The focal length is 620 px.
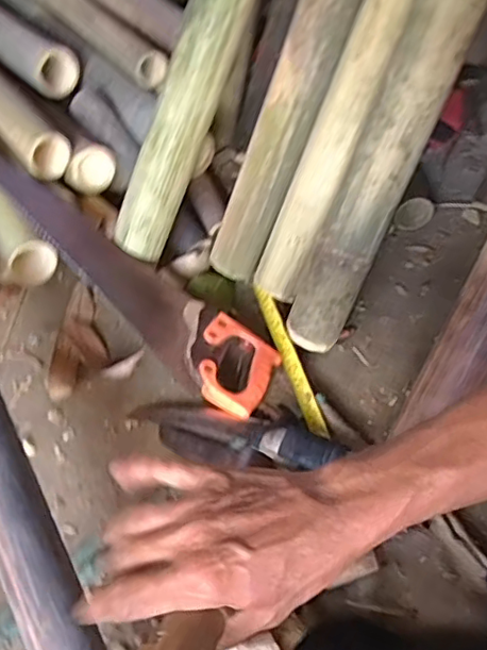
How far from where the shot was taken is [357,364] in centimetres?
83.9

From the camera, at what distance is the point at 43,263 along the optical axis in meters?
0.830

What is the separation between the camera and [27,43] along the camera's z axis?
1.044m

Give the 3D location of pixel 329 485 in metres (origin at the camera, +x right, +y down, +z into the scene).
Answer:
(0.051, 0.095, 0.361)

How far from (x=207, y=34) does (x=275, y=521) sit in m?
0.584

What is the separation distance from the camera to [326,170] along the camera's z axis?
0.804 metres

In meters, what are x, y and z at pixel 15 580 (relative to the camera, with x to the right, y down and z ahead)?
(-0.195, 0.218, 0.509)

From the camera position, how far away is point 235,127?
1.105 m

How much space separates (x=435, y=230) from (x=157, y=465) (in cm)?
77.6

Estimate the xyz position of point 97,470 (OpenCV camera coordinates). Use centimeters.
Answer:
(-17.2, 17.2, 71.9)

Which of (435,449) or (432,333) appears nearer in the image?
(435,449)

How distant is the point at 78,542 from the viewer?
657mm

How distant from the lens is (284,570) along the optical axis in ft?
1.113

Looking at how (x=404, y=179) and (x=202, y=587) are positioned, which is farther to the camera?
(x=404, y=179)

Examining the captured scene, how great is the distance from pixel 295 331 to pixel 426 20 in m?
0.370

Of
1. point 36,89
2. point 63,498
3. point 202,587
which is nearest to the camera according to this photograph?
point 202,587

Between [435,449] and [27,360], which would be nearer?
[435,449]

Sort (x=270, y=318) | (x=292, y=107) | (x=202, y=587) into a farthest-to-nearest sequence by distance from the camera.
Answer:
(x=270, y=318) > (x=292, y=107) > (x=202, y=587)

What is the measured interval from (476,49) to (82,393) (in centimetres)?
103.3

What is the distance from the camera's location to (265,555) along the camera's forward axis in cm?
33.9

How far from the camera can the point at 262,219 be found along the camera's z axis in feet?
2.847

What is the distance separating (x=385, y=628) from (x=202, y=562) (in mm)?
361

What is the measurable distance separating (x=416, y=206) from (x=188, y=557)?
796 mm
